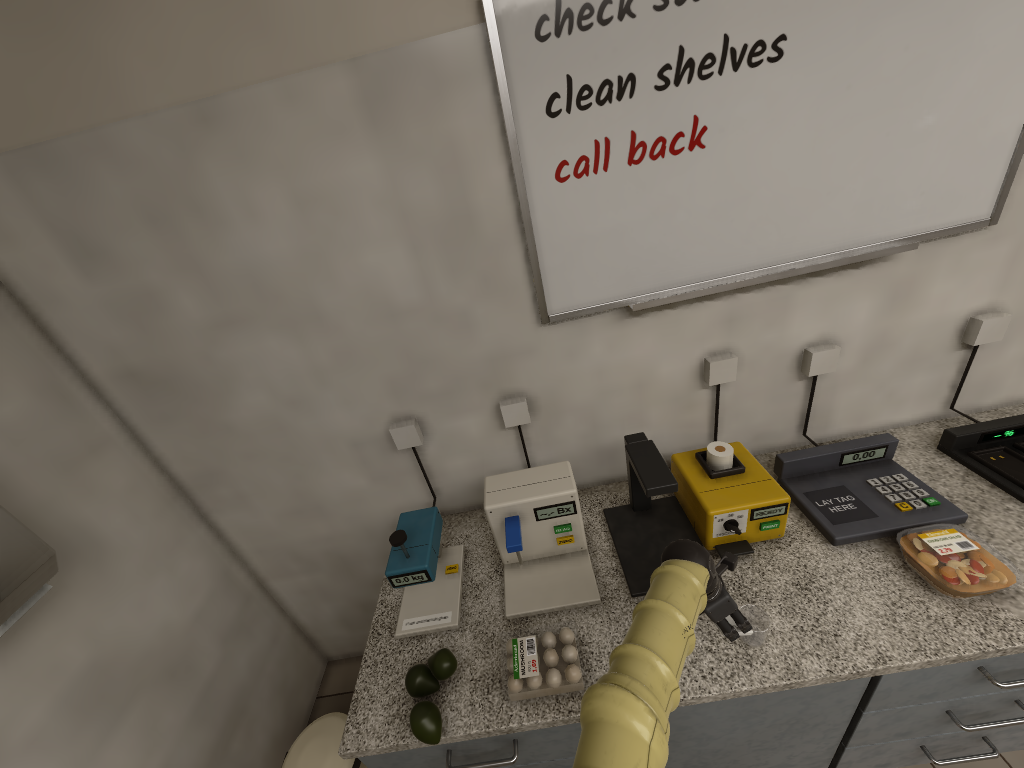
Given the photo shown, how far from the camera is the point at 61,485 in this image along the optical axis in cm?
100.7

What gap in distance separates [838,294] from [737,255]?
0.35 m

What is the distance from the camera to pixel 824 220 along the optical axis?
0.99 meters

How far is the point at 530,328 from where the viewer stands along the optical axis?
1.10m

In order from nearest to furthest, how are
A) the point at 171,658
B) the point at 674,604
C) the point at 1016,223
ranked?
the point at 674,604 < the point at 1016,223 < the point at 171,658

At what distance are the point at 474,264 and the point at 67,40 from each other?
35.06 inches

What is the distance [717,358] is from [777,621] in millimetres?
677

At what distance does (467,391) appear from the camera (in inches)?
46.94

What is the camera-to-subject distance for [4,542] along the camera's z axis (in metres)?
0.79

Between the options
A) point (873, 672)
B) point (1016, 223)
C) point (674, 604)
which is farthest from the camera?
point (1016, 223)

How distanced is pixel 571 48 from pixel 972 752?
2111 millimetres

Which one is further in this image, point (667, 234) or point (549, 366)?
point (549, 366)

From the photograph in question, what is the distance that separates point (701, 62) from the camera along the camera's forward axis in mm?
820

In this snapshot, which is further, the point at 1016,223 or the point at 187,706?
the point at 187,706

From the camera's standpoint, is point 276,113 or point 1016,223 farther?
point 1016,223

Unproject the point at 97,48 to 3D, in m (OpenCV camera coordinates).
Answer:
(-0.821, -0.665, 0.775)

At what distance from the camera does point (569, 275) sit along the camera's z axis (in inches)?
40.29

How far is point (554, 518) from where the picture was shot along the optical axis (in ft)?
3.57

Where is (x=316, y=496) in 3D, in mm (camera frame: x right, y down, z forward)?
(-683, 393, 1366)

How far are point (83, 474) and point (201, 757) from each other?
943 mm

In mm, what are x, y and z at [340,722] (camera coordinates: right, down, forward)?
(-574, 1134, 1309)

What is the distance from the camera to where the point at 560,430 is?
1.28 m

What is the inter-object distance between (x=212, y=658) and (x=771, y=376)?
6.711 ft
